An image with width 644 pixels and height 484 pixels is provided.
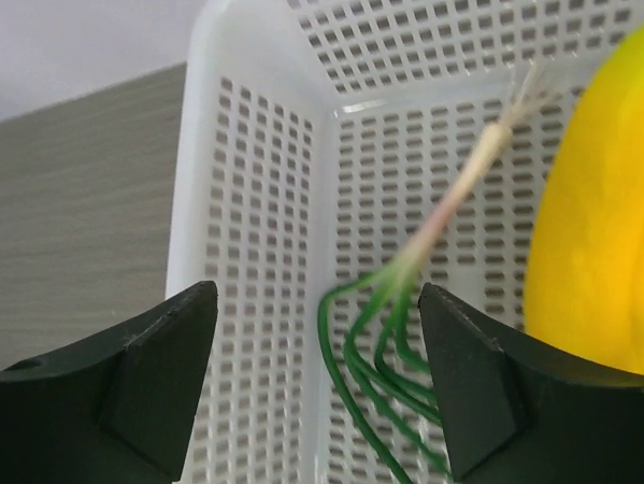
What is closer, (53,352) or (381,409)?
(53,352)

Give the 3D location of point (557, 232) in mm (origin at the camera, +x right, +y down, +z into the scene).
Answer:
(93, -4, 165)

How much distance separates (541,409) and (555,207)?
0.407 feet

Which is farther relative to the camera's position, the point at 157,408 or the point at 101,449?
the point at 157,408

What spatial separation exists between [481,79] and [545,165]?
6.4cm

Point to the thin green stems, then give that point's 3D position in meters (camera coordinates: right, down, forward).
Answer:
[378, 357], at (0.034, 0.070, 0.253)

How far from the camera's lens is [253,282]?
240mm

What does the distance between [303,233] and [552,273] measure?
14.7 centimetres

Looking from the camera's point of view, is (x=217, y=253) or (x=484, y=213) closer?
(x=217, y=253)

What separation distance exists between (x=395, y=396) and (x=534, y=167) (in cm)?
15.4

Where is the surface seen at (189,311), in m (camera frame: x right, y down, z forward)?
(-0.038, 0.020, 0.120)

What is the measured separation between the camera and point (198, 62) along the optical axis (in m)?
0.218

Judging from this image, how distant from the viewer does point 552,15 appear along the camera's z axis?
209 millimetres

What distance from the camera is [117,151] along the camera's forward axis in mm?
392

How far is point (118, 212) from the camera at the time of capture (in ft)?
1.255

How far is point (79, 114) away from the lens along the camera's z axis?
42.4 cm

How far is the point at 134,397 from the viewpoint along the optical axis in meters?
0.086

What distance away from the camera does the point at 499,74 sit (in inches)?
9.64
